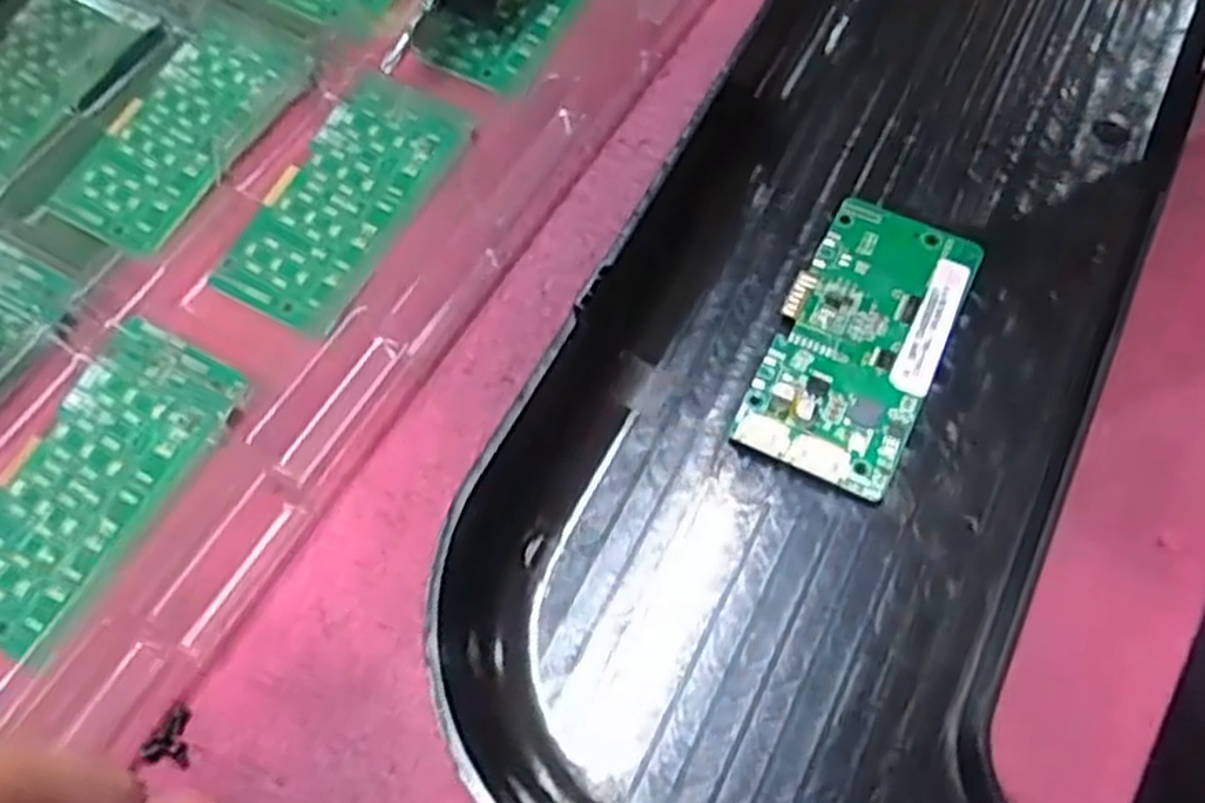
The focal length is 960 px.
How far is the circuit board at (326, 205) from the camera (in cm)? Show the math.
Edges: (422, 94), (261, 312)
Real size ≈ 9.1 cm
Size in the image = √((422 − 261)² + (312 − 94)²) = 271 px
Distance from the camera = focal length × real size / size in the image = 960 × 9.1 / 271 = 32.2 cm
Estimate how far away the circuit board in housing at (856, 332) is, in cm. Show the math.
Edges: (914, 219), (801, 473)
Real size ≈ 8.5 cm
Size in the image = √((914 − 801)² + (473 − 219)²) = 278 px
Distance from the camera = focal length × real size / size in the image = 960 × 8.5 / 278 = 29.4 cm
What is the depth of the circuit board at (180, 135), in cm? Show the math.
Edges: (274, 31), (89, 235)
Real size ≈ 9.7 cm
Size in the image = √((274 − 89)² + (235 − 31)²) = 275 px
Distance from the camera = focal length × real size / size in the image = 960 × 9.7 / 275 = 33.9 cm
